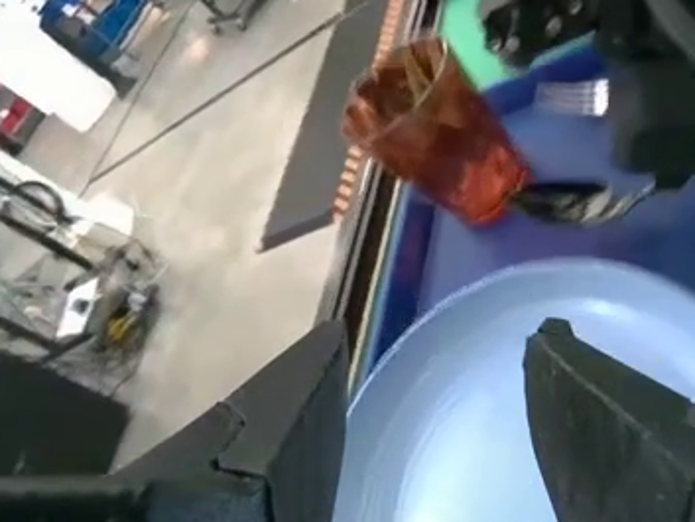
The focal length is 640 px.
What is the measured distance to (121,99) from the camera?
231.61 inches

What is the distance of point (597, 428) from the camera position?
7.6 centimetres

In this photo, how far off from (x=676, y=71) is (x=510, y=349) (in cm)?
19.7

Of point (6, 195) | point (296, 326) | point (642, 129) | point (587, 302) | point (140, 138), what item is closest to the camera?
point (642, 129)

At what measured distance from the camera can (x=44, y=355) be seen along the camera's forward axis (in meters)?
3.36

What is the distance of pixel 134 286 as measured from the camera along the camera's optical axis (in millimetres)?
3381

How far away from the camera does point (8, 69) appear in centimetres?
532.3

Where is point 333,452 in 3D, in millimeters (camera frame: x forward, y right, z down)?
(91, -2, 27)

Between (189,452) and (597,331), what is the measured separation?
30.3cm

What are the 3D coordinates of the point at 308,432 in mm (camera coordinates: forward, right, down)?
(73, -4, 19)

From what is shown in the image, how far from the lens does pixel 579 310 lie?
0.34 metres

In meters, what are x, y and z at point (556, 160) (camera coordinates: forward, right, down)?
(0.429, 0.143, -0.069)

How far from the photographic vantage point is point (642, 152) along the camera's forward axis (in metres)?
0.22

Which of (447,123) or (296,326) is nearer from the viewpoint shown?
(447,123)

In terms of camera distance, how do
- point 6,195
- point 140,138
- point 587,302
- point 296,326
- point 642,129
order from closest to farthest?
1. point 642,129
2. point 587,302
3. point 296,326
4. point 6,195
5. point 140,138

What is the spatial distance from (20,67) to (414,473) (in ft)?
19.52

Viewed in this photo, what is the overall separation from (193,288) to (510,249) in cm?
267.6

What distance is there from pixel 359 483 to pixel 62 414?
8.145 feet

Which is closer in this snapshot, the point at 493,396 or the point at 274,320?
the point at 493,396

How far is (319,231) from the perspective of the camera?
2.43 m

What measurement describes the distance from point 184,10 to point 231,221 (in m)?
3.49

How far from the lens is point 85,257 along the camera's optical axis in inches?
138.51
